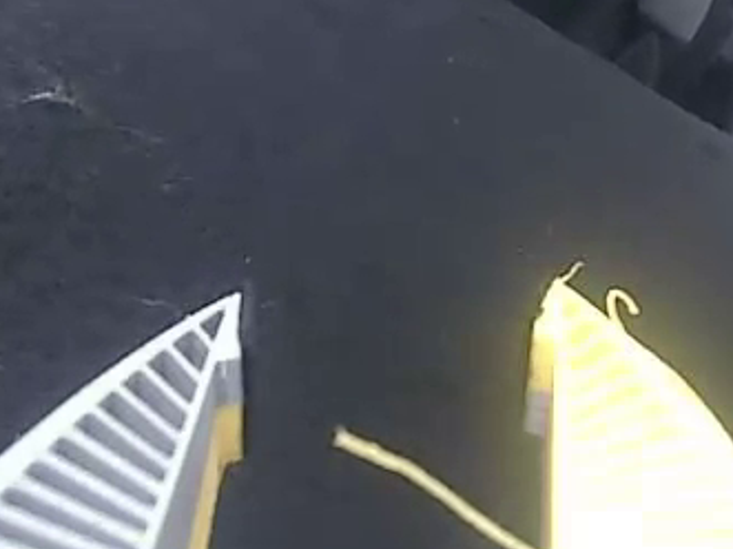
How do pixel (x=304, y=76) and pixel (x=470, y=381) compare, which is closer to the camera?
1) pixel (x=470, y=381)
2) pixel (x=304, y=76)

1) pixel (x=470, y=381)

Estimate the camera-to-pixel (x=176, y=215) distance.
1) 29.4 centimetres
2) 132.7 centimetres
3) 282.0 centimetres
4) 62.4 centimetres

1) 29.4 centimetres

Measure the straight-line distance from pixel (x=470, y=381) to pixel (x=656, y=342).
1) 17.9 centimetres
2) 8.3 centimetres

2) 8.3 centimetres

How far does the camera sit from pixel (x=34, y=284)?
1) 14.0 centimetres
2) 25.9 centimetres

2) 25.9 centimetres

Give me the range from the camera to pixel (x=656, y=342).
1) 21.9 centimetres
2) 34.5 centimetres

2) 34.5 centimetres

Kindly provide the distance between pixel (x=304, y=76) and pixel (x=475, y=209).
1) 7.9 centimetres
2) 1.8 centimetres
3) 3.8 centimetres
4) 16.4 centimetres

1) 7.9 centimetres

